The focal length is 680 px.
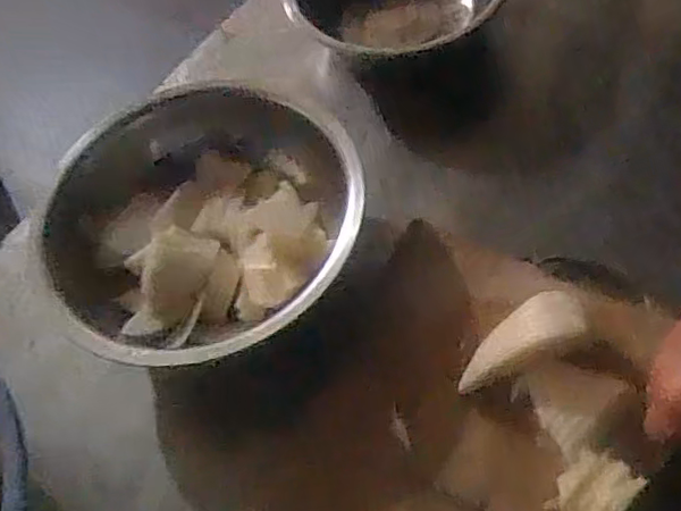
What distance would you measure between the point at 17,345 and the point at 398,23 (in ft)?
1.555

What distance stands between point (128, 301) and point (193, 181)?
0.398 ft

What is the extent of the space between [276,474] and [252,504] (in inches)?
1.02

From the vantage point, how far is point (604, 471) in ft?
1.419

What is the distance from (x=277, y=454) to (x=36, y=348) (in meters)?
0.237

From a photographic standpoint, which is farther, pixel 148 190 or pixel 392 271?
pixel 148 190

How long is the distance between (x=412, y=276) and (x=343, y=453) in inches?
5.80

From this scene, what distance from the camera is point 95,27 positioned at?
166.0cm

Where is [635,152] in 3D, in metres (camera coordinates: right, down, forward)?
(0.280, -0.098, 0.623)

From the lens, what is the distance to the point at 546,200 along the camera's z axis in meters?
0.599

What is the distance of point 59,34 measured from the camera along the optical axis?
1.616 metres

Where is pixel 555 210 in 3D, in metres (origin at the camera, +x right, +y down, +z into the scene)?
(0.190, -0.040, 0.587)

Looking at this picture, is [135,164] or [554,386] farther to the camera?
[135,164]

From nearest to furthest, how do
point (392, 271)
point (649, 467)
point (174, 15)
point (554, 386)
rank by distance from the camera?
point (649, 467) → point (554, 386) → point (392, 271) → point (174, 15)

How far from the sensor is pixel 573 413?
454 mm

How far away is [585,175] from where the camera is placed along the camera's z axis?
0.613 m

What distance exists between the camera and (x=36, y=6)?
157.9 cm

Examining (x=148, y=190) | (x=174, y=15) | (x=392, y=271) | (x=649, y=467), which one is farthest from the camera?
(x=174, y=15)

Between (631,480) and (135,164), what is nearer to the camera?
(631,480)

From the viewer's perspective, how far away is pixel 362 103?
68.9 centimetres

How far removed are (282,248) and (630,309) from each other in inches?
10.95

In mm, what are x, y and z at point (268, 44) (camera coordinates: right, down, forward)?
(-77, -230, 748)

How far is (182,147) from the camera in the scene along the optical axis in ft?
2.015
